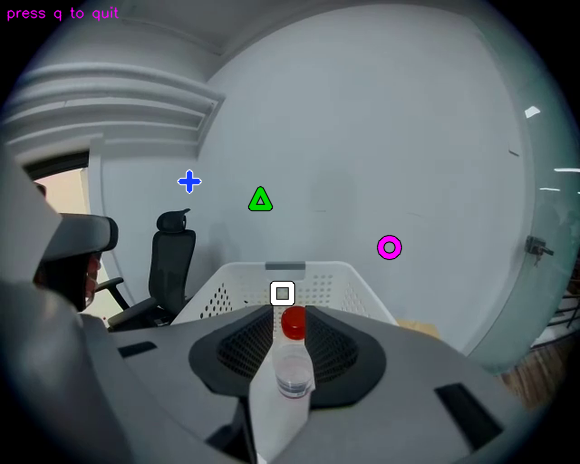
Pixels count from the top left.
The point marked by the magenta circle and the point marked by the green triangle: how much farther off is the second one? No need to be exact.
31 cm
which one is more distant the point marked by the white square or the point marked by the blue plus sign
the point marked by the blue plus sign
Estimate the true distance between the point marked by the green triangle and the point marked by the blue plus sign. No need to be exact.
92 cm
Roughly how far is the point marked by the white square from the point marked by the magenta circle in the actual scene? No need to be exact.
57 cm
